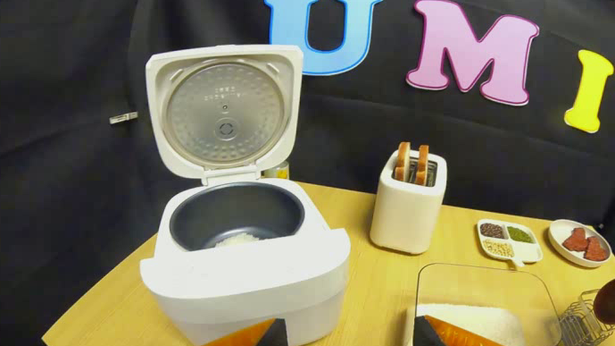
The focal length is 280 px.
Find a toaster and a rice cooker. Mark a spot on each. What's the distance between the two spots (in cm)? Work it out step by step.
Toaster: pixel (408, 210), depth ≈ 48.5 cm
Rice cooker: pixel (246, 277), depth ≈ 22.9 cm
Offset in the image plane ≈ 20.0 cm
Depth offset = 48.5 - 22.9 = 25.6 cm
Straight-line distance = √(offset in the image plane² + depth offset²) = √(20.0² + 25.6²) = 32.5 cm
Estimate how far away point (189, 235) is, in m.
0.387
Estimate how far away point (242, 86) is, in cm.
37.9
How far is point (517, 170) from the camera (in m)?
0.687
